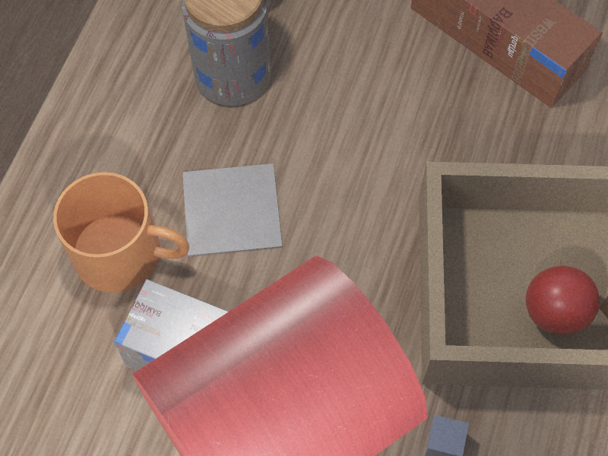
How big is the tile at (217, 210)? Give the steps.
True size ≈ 9.5 cm
Edge pixels: (185, 214), (277, 205)
Apparent size = √((277 − 185)² + (214 − 205)²) = 92 px
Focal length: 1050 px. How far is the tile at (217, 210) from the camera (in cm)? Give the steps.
Distance = focal length × true size ÷ apparent size = 1050 × 9.5 ÷ 92 = 108.4 cm
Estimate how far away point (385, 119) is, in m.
1.125
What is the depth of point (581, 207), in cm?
106.7
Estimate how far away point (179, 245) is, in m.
0.999
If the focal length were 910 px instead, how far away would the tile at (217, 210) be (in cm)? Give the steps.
Distance = focal length × true size ÷ apparent size = 910 × 9.5 ÷ 92 = 94.0 cm
